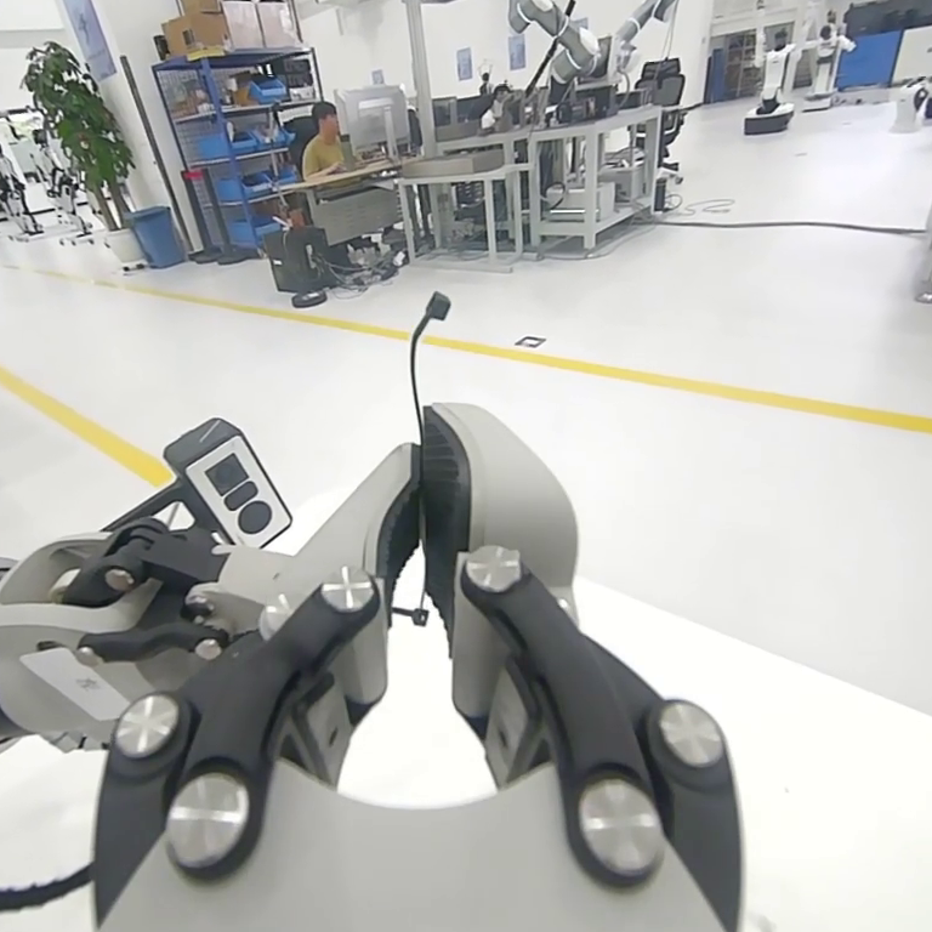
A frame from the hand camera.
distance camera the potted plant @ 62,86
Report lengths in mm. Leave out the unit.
4608
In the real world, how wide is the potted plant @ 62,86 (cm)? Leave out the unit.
54.1
